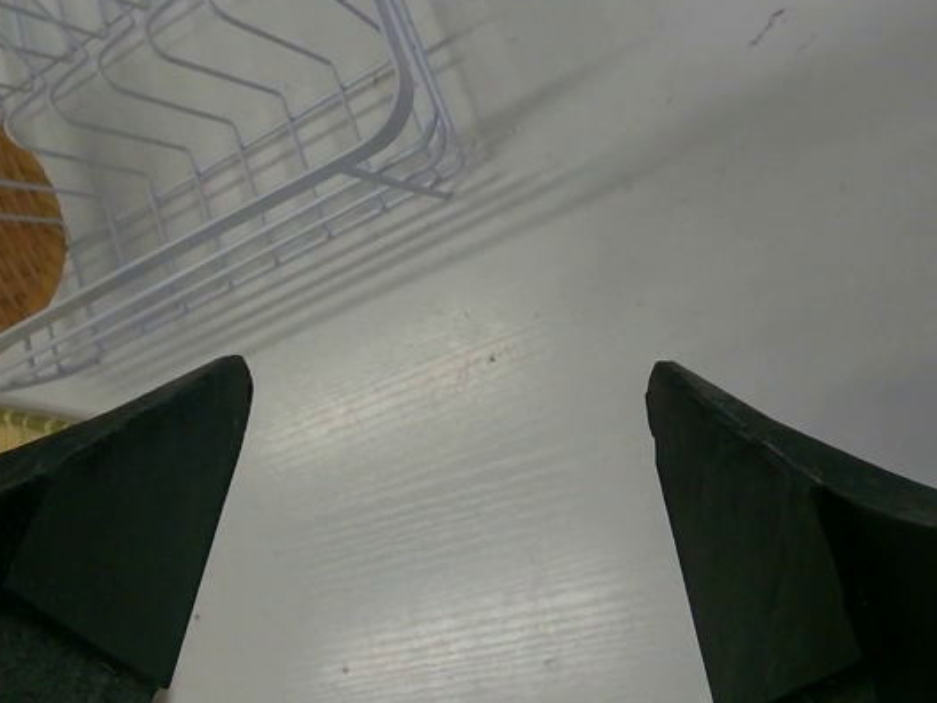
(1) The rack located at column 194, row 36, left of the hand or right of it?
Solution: left
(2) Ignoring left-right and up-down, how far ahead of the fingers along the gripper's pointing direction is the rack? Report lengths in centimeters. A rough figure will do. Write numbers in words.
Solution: twenty-seven centimetres
